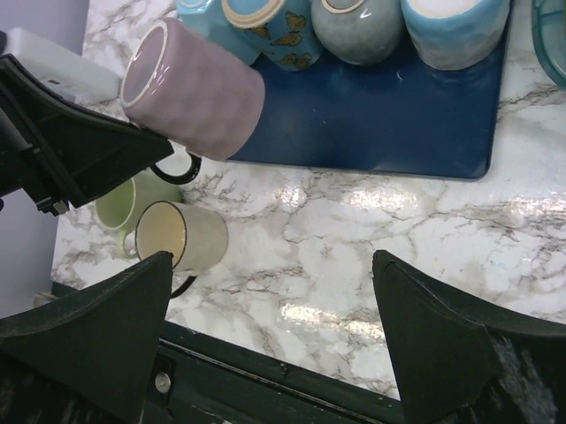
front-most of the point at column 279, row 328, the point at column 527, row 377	The point at column 527, row 377.
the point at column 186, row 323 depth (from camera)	50.3cm.
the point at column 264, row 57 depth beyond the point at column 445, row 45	16.1cm.
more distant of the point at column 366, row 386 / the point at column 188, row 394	The point at column 188, row 394.
